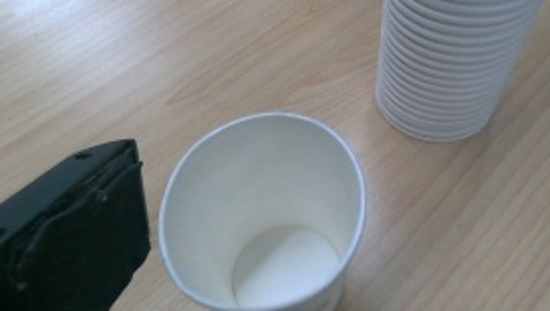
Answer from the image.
Taking depth into account, point x=476, y=114 and the single paper cup seen at x=262, y=225 are 129 millimetres apart.
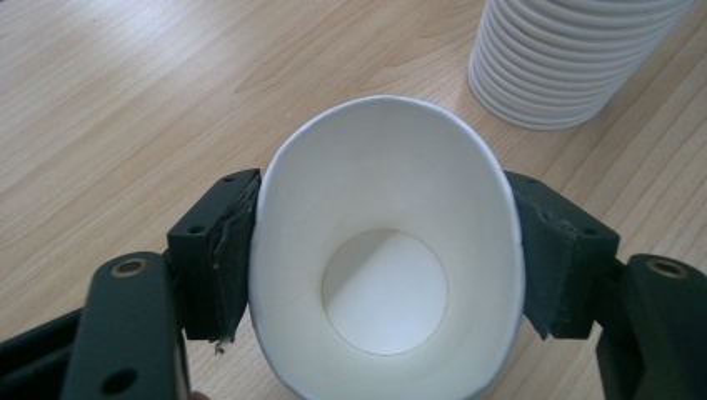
Taking depth into account, point x=592, y=259 and the single white paper cup seen at x=384, y=275 are 86 millimetres apart.
